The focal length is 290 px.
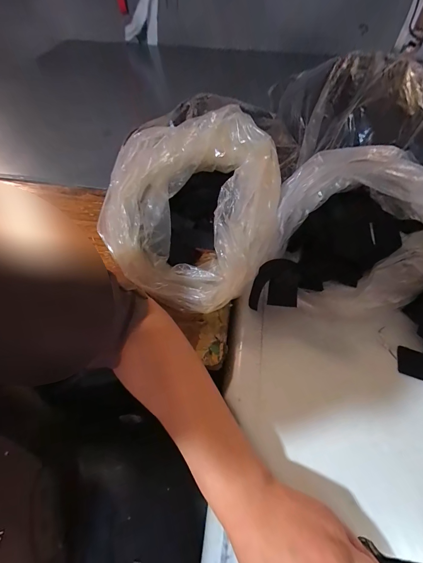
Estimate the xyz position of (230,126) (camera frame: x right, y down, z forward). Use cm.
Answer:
(2.8, -23.1, 42.7)

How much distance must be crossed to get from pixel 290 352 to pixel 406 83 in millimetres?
540

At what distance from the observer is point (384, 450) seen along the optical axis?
30.8 cm

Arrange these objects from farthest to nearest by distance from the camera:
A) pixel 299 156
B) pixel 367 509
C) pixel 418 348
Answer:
pixel 299 156
pixel 418 348
pixel 367 509

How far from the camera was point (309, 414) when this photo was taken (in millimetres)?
335

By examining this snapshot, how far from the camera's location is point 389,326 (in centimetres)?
39.6

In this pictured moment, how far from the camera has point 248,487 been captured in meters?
0.246

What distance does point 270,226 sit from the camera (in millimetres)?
422

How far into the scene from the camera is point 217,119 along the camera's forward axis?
1.346ft

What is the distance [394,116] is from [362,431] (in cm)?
51.1

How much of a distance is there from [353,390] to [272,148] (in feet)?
1.117

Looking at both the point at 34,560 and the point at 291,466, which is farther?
the point at 291,466

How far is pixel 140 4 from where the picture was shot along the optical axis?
45.55 inches

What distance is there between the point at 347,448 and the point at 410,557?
0.092 meters

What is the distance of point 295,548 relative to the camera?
221mm

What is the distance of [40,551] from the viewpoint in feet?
0.768

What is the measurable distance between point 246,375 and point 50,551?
9.56 inches

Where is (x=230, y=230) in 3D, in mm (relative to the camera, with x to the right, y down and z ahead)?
(26, -70, 394)

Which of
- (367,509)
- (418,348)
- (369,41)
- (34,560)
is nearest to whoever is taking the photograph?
(34,560)

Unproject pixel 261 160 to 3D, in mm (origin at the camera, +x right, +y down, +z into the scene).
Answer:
(69, -169, 399)

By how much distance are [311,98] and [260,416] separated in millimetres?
595

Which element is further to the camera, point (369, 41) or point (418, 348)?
point (369, 41)
